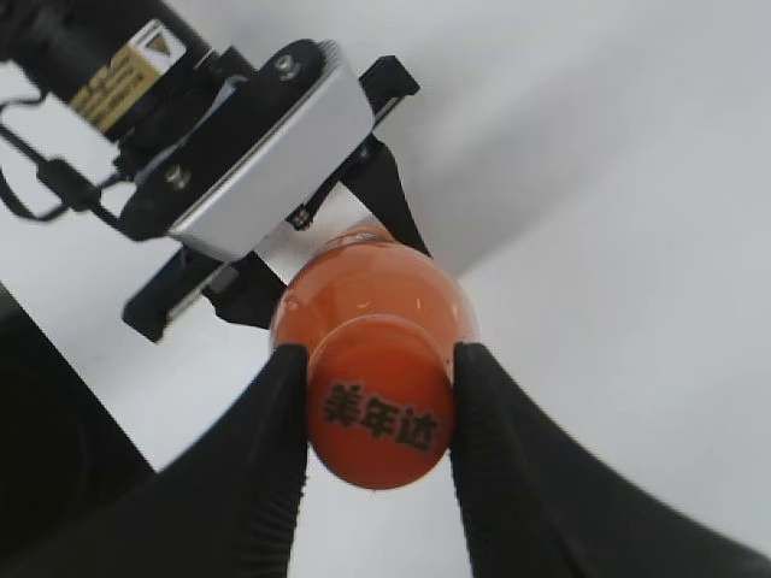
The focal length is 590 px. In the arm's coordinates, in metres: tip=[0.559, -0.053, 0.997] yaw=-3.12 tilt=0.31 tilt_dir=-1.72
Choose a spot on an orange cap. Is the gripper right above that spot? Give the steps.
Orange cap: at (381, 414)
Going straight down, the gripper lands at: (382, 390)
Offset right in the picture ~ 0.000 m
Offset up in the picture ~ -0.001 m
Picture right, in the arm's axes = (cos(yaw), sin(yaw)) = (cos(-3.12), sin(-3.12)) = (-1.000, -0.022)
Picture up, in the arm's axes = (-sin(yaw), cos(yaw)) = (0.022, -1.000)
Move = offset right * picture right + offset up * picture up = 0.000 * (-1.000, -0.022) + (-0.001) * (0.022, -1.000) = (0.000, 0.001) m
Target = tip + move = (0.559, -0.053) + (0.000, 0.001) = (0.559, -0.052) m
Distance to move = sqrt(0.000**2 + 0.001**2) = 0.001 m
Lined up (within 0.02 m)? 0.001 < 0.02, so yes
